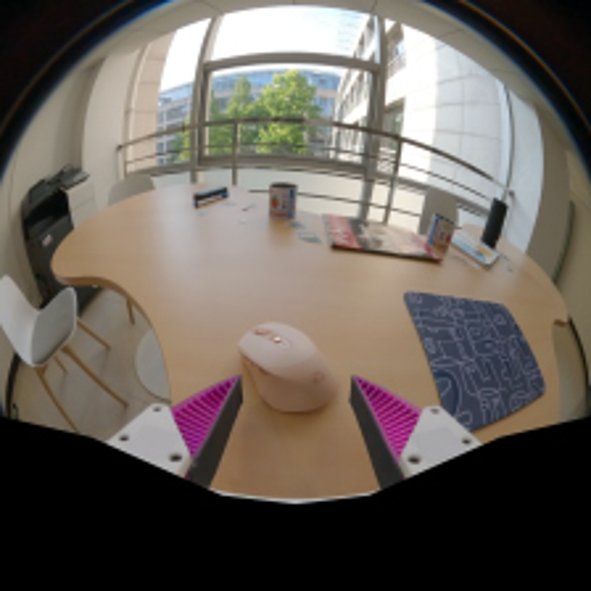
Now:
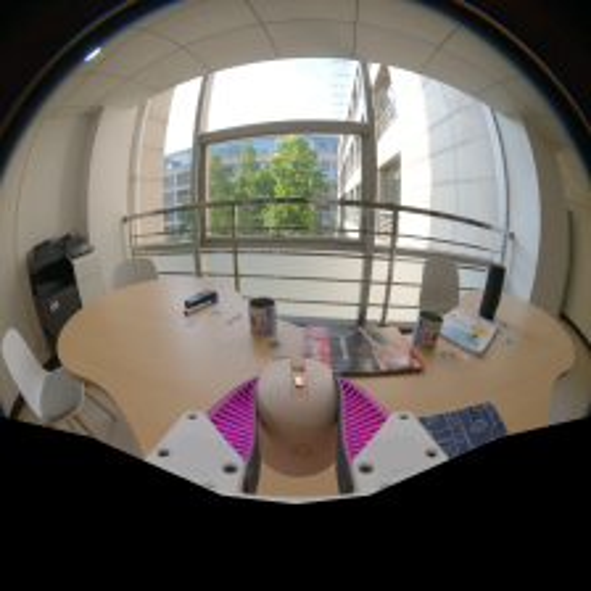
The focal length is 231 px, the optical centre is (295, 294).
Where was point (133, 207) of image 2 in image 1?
[127, 136]
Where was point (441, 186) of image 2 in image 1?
[445, 133]
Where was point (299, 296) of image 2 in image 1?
hidden
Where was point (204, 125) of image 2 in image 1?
[209, 54]
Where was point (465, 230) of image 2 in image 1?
[467, 175]
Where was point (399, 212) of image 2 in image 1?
[404, 144]
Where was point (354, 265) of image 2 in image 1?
[355, 186]
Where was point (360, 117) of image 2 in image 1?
[369, 57]
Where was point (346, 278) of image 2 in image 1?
[346, 198]
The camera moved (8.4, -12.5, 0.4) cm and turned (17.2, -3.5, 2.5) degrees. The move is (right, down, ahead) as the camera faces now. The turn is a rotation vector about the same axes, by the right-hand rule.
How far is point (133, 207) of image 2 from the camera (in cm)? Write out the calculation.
In image 1: (127, 136)
Lens distortion: too large to triangulate
Depth by eye ≈ 194.1 cm
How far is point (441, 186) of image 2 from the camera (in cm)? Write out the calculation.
In image 1: (445, 133)
Lens distortion: too large to triangulate
Depth by eye ≈ 187.8 cm
